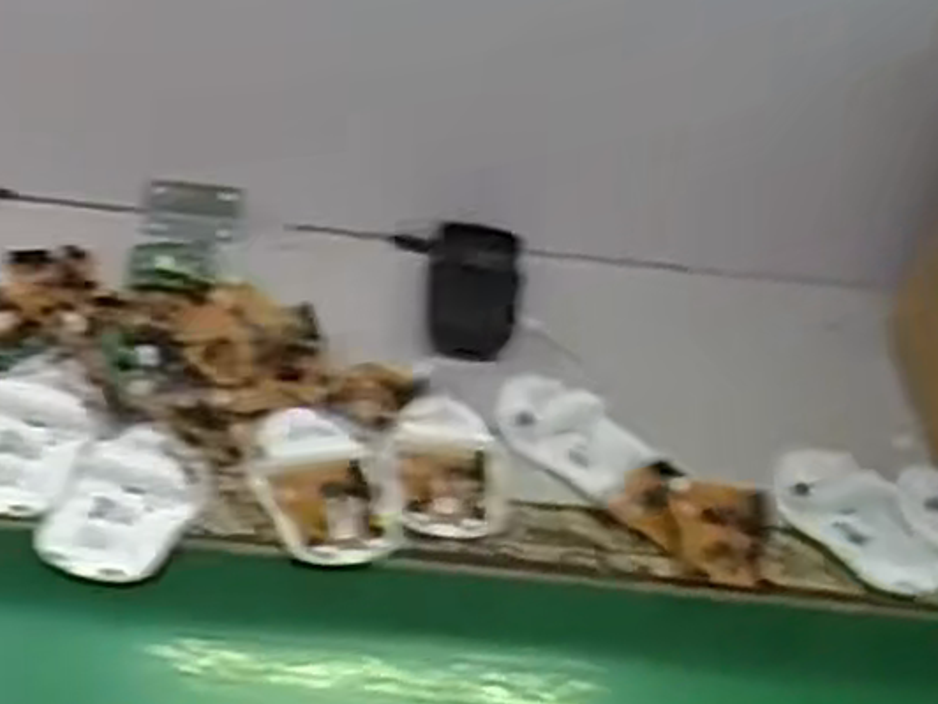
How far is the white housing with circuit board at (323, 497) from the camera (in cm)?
59.5
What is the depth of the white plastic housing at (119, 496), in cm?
58.4
